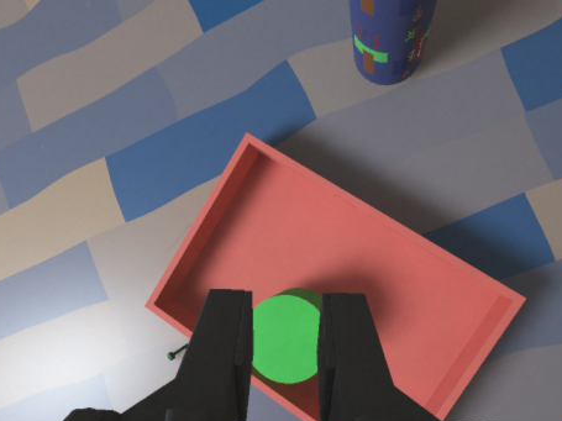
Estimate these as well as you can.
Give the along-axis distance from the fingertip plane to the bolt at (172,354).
178 mm.
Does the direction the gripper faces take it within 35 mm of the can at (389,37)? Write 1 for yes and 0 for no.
0
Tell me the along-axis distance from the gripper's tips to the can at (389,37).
215 mm.
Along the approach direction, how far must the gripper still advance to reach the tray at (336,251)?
211 mm.
